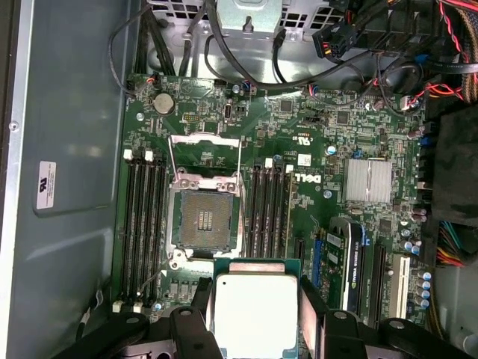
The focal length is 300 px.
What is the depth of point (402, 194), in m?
0.301
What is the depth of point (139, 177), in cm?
29.6
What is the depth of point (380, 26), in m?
0.227
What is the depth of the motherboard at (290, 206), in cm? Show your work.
Actual span: about 30.6 cm
Edges: (118, 195), (422, 215)
Apparent span = sqrt((422 - 118)^2 + (215 - 195)^2) = 305 px
Depth = focal length * actual span / apparent span = 300 * 30.6 / 305 = 30.1 cm
